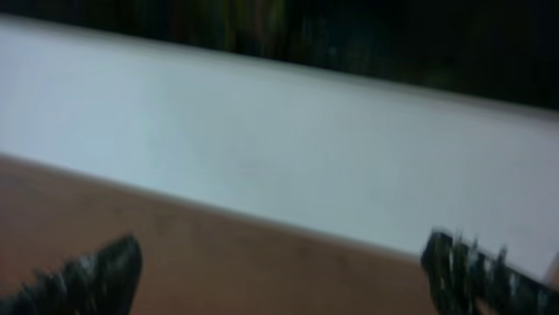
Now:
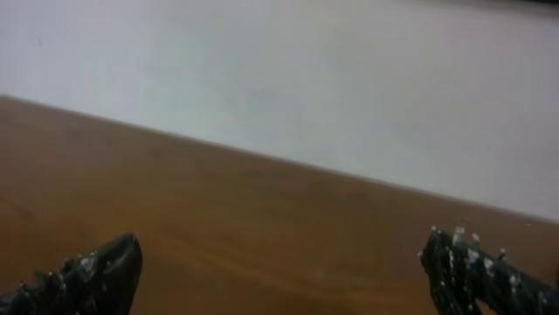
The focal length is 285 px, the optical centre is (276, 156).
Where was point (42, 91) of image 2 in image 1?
[59, 158]
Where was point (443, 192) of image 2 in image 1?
[414, 254]
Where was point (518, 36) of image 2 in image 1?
[467, 130]
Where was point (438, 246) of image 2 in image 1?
on the gripper
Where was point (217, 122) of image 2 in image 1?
[215, 189]
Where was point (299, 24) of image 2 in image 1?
[286, 114]
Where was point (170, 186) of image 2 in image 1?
[175, 262]
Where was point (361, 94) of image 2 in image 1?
[340, 171]
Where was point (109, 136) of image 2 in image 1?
[120, 206]
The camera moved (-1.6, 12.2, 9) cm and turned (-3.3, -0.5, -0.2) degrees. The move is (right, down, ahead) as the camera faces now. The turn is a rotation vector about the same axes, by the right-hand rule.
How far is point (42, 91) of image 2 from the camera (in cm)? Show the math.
Match in image 1: (59, 158)
Lens distortion: small
Without the rotation = (59, 158) rotated by (3.3, 0.5, 0.2) degrees = (63, 141)
Shift in y = 141 - 91 = 50 px
Pixels from centre = 141 - 156 = -15 px
Depth = (focal length · move down - pixels from centre · move ahead) / shift = (285 · 12.2 - (-15) · 9) / 50 = (3477 - (-135)) / 50 = 3612 / 50 = 72.2 cm
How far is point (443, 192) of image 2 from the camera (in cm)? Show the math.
Match in image 1: (414, 254)
Lens distortion: small
Without the rotation = (414, 254) rotated by (3.3, 0.5, 0.2) degrees = (414, 237)
Shift in y = 237 - 192 = 45 px
Pixels from centre = 237 - 156 = 81 px
Depth = (focal length · move down - pixels from centre · move ahead) / shift = (285 · 12.2 - 81 · 9) / 45 = (3477 - 729) / 45 = 2748 / 45 = 61.1 cm
